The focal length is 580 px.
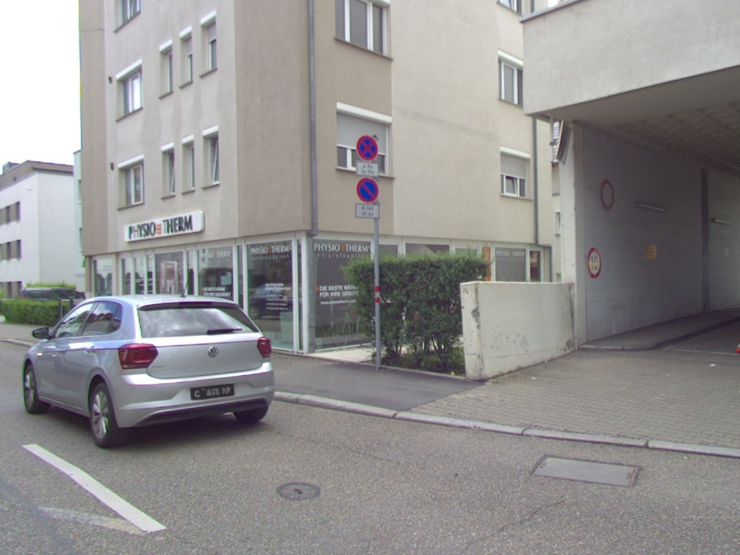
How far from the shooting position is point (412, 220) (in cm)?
1412

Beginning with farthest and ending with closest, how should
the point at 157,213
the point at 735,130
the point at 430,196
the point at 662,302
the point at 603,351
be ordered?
1. the point at 157,213
2. the point at 430,196
3. the point at 662,302
4. the point at 735,130
5. the point at 603,351

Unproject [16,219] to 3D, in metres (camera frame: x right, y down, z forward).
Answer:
(-26.57, -4.26, 46.84)

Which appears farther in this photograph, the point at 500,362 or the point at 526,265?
the point at 526,265

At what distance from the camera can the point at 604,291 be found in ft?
34.8

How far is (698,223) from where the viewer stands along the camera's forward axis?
1427 cm

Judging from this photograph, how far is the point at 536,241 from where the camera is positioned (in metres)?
17.7

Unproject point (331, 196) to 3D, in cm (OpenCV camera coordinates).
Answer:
(-80, -167, 1249)

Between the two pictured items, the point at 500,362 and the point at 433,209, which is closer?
the point at 500,362

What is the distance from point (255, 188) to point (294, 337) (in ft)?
26.9

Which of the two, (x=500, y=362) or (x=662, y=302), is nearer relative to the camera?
(x=500, y=362)

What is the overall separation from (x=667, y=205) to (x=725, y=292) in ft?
15.8

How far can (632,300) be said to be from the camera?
37.6 feet

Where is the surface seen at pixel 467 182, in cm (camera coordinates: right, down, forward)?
(267, -252, 1560)

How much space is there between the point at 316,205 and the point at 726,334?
29.1 ft

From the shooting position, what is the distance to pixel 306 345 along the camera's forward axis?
5.78 metres

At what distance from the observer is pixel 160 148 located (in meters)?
16.9

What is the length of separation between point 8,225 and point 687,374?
5261cm

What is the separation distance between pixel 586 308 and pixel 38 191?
42.3 meters

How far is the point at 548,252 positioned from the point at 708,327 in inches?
284

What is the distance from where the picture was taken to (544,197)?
18235mm

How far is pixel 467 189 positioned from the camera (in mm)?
15632

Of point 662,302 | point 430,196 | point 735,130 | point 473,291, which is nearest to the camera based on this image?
point 473,291
